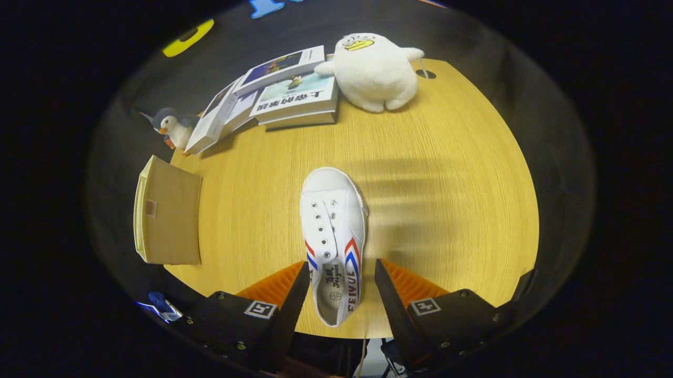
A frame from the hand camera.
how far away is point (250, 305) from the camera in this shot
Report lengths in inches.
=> 2.5
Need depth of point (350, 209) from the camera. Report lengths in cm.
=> 21.5
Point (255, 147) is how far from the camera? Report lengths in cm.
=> 34.2
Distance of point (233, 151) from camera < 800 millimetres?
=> yes
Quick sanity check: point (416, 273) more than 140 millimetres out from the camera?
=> yes
